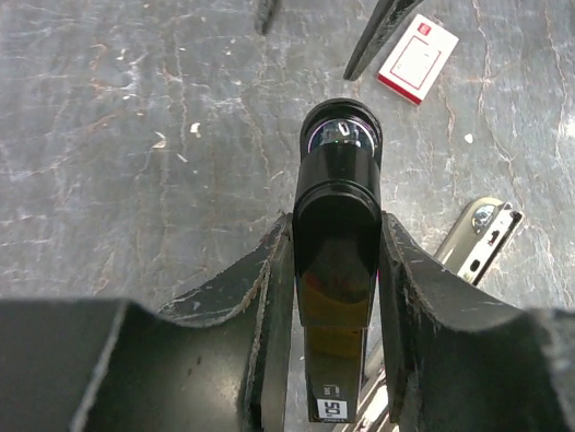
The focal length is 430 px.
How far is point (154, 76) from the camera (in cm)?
30.2
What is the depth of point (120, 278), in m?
0.259
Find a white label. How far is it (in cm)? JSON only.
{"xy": [329, 409], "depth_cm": 18.9}
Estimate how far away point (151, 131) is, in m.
0.290
